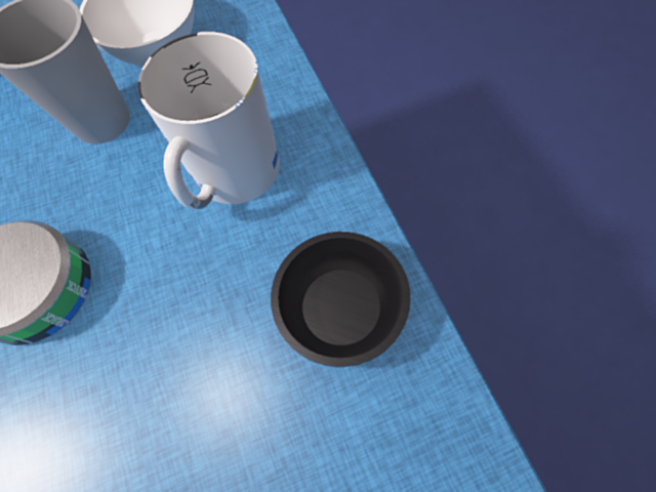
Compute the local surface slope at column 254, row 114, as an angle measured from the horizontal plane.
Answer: 89 deg
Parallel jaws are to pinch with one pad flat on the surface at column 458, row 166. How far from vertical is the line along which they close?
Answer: 0 deg
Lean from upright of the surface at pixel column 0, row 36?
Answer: 6 deg
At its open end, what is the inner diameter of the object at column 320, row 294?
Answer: 81 mm
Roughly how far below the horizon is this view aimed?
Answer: 66 deg
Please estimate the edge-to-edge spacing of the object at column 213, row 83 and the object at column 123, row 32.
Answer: 77 mm
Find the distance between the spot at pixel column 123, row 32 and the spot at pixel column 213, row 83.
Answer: 165 mm
